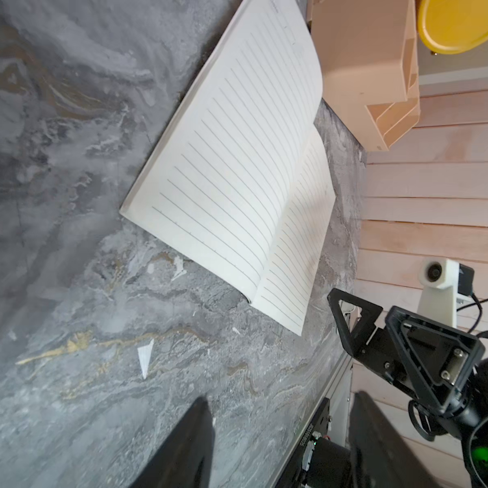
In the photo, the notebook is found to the left of the gripper.
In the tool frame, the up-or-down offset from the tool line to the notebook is 3.5 cm up.
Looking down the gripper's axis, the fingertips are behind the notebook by 11.8 cm.
